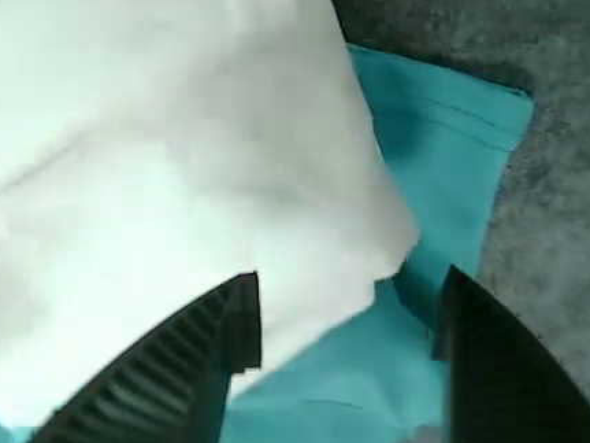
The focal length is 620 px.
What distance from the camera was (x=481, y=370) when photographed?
0.099m

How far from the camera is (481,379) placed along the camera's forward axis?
97 millimetres

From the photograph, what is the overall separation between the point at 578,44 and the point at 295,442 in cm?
16.4

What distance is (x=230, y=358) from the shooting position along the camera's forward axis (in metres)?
0.123

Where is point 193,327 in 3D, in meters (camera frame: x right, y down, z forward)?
(-0.018, 0.019, 0.115)

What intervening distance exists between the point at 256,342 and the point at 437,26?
127 millimetres

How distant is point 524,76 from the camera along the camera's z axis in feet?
0.674

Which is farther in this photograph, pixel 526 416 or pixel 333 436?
pixel 333 436

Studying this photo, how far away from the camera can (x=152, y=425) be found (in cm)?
9.1

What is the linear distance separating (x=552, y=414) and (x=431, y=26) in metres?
0.144

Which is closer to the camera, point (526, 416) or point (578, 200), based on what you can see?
point (526, 416)

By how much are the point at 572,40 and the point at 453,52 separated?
0.038 meters

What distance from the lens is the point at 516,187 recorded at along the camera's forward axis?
0.221 m

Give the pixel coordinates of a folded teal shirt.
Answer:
(448, 158)

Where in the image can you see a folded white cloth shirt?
(119,117)

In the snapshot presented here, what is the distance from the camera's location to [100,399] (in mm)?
96

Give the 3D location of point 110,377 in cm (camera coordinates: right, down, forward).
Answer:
(-2.9, 2.5, 10.1)

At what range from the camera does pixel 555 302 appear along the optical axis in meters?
0.240
